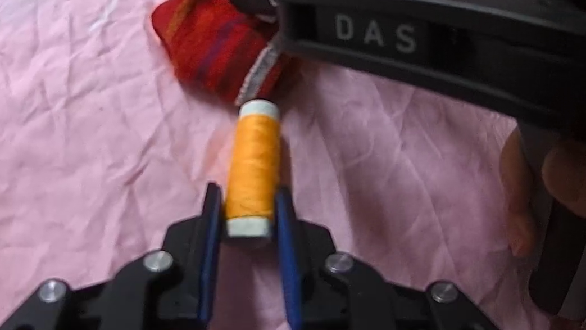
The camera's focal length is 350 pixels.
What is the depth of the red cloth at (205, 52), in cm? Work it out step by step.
True size ≈ 4.3 cm
Edges: (178, 77), (248, 15)
Size in the image = √((248 - 178)² + (77 - 15)²) = 94 px
Depth = focal length · true size / size in the image = 350 · 4.3 / 94 = 16.0 cm
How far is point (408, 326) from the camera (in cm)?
6.2
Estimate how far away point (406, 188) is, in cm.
14.1
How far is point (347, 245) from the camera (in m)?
0.123
